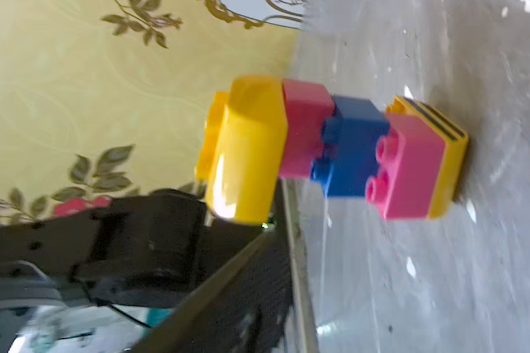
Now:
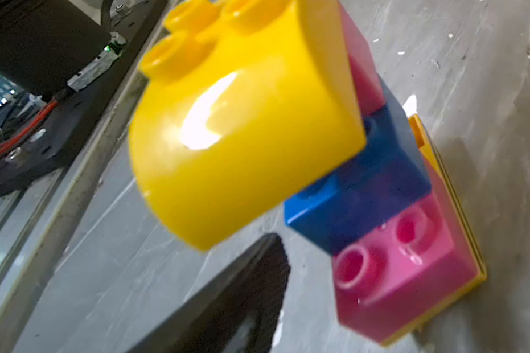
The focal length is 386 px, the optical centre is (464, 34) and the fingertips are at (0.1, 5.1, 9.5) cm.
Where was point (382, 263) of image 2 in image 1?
[386, 177]
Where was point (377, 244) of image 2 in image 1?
[382, 171]
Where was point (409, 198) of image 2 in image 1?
[378, 137]
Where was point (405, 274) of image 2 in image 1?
[395, 172]
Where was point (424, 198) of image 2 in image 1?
[388, 130]
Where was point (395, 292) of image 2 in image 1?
[396, 184]
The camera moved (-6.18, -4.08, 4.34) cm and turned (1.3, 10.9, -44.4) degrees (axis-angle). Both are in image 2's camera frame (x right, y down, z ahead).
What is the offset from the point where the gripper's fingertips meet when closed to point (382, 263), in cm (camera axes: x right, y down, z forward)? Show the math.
In image 1: (386, 177)
Lens distortion: small
With the camera's turn undone = (386, 177) rotated by (-1.3, -10.9, 44.4) degrees = (221, 65)
Parallax in y = 65 - 263 = -198 px
Pixels from centre = 65 - 34 = 31 px
Depth = (focal length * move down - pixels from centre * move ahead) / parallax = (386 * (-4.08) - 31 * 4.34) / (-198) = (-1574.88 - 134.54) / (-198) = -1709.42 / (-198) = 8.6 cm
Right of the camera ≈ -1.9 cm
Down from the camera ≈ 4.8 cm
Offset = (right, down, depth) - fingertips = (-1.9, 4.8, 8.6) - (0.1, 5.1, 9.5) = (-2.0, -0.3, -0.9) cm
Is that point where the fingertips would close? yes
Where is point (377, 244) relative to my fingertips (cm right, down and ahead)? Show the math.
In image 1: (382, 171)
Lens distortion: small
With the camera's turn undone = (382, 171) rotated by (-1.3, -10.9, 44.4) degrees = (222, 58)
Parallax in y = 58 - 244 = -186 px
Pixels from centre = 58 - 34 = 24 px
Depth = (focal length * move down - pixels from centre * move ahead) / parallax = (386 * (-4.08) - 24 * 4.34) / (-186) = (-1574.88 - 104.16) / (-186) = -1679.04 / (-186) = 9.0 cm
Right of the camera ≈ -2.0 cm
Down from the camera ≈ 4.6 cm
Offset = (right, down, depth) - fingertips = (-2.0, 4.6, 9.0) - (0.1, 5.1, 9.5) = (-2.1, -0.5, -0.5) cm
Is that point where the fingertips would close? maybe
